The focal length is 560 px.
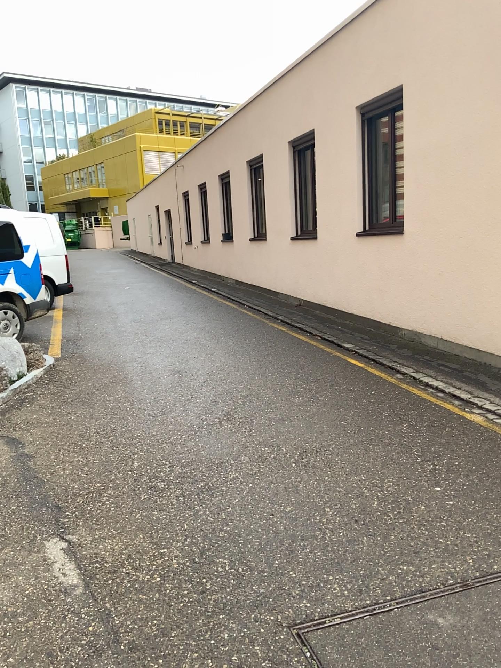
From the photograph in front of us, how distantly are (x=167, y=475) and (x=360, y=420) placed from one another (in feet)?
5.47

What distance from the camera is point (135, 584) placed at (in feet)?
7.99

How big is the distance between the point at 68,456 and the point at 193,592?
1.73 metres

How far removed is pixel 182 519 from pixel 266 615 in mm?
854

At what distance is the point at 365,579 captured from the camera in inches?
95.9

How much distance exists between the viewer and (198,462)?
367 cm

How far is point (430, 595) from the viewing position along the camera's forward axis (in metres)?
2.33

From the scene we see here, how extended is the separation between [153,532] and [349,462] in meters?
1.40

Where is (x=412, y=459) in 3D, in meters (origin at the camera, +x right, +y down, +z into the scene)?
(1.07, 0.87, 3.65)

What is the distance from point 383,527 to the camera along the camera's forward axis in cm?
284

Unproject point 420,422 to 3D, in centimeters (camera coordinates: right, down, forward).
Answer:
(134, 75, 434)

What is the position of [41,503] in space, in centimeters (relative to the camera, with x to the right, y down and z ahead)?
(-118, 100, 315)

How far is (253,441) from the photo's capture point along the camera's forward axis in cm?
400

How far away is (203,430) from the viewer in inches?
166

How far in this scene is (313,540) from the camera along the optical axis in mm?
2748

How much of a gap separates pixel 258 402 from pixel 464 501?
207 centimetres

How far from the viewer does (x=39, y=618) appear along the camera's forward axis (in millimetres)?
2242
